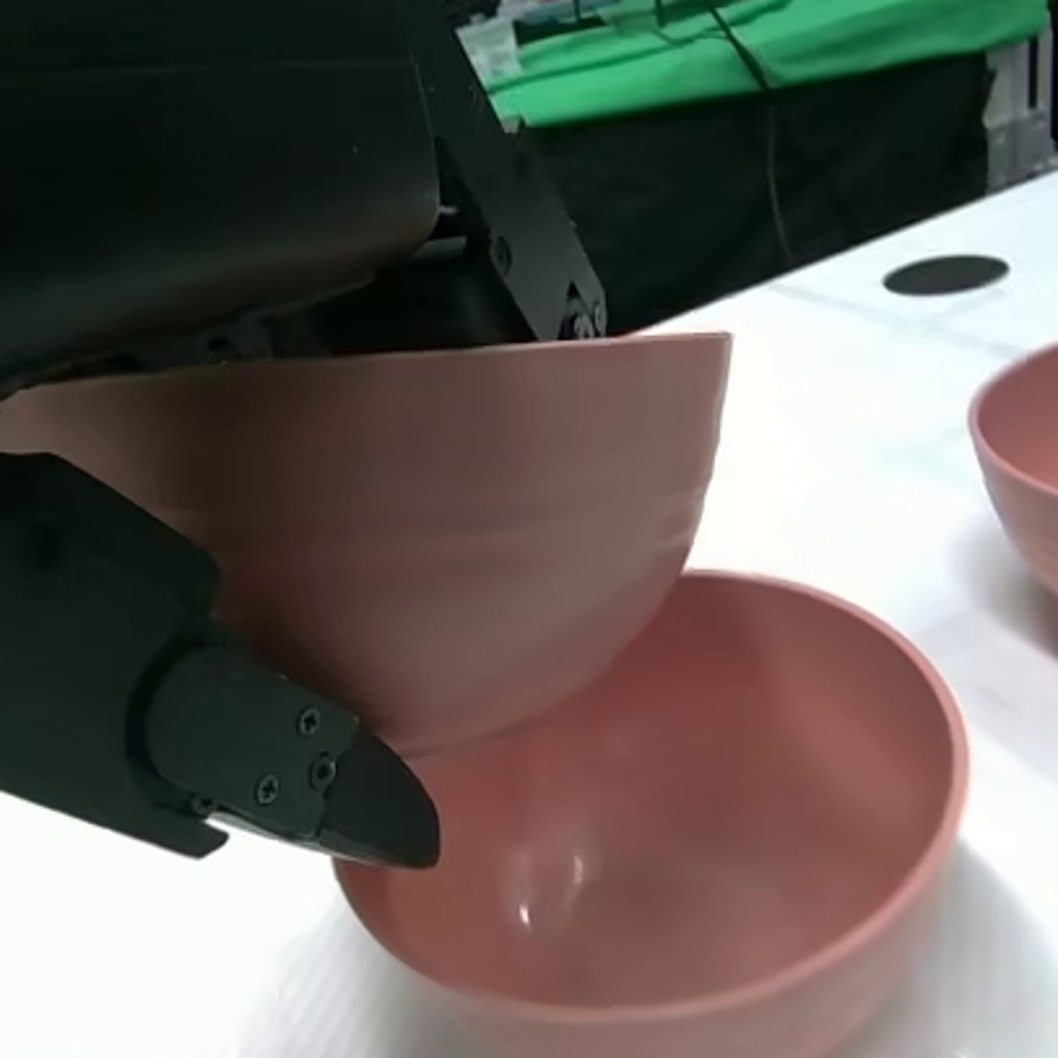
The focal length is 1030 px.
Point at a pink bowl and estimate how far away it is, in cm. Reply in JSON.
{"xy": [679, 895], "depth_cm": 23.0}
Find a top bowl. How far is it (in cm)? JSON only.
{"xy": [440, 531], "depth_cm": 11.2}
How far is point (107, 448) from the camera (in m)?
0.117
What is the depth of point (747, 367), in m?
0.494
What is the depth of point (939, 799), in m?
0.177
